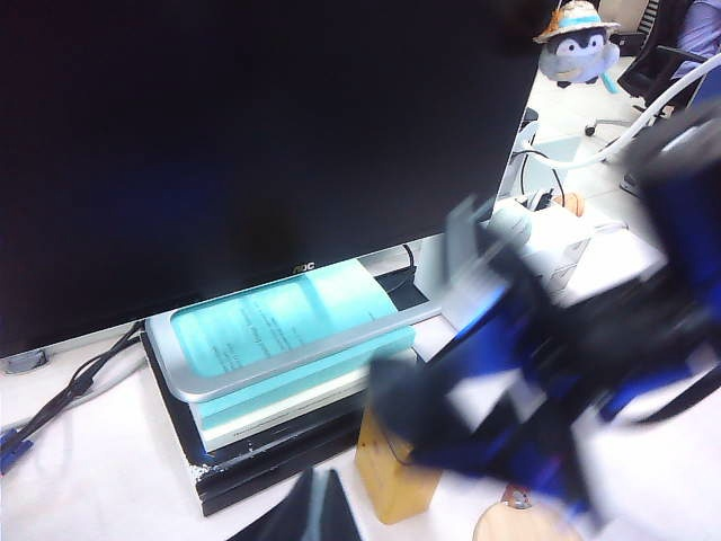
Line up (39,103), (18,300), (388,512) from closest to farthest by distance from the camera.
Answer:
(39,103) → (18,300) → (388,512)

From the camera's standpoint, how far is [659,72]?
2.800 m

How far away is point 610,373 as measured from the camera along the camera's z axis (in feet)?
0.789

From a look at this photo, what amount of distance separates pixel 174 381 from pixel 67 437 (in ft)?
0.537

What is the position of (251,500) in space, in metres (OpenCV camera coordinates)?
(-0.120, 0.233, 0.523)

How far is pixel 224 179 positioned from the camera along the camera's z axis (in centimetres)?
40.3

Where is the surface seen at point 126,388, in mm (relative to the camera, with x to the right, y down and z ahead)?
(-287, 137, 606)

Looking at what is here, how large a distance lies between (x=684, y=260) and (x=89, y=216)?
0.364 metres

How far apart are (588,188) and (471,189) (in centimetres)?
241.6

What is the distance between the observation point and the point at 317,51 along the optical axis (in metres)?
0.376

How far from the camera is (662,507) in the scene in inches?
22.37

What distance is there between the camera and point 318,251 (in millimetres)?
513

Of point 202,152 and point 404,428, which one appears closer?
point 404,428

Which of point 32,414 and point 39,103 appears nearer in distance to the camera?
point 39,103

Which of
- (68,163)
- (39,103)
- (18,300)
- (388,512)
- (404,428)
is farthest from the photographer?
(388,512)

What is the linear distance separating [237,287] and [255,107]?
0.178m

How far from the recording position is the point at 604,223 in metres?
1.008

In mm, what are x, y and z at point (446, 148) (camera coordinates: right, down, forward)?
(77, -125, 515)

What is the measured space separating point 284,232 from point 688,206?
1.108 ft

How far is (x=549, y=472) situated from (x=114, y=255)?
33.7 cm

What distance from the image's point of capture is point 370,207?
51.3cm

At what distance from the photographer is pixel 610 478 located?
1.928 feet

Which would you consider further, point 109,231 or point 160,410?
point 160,410
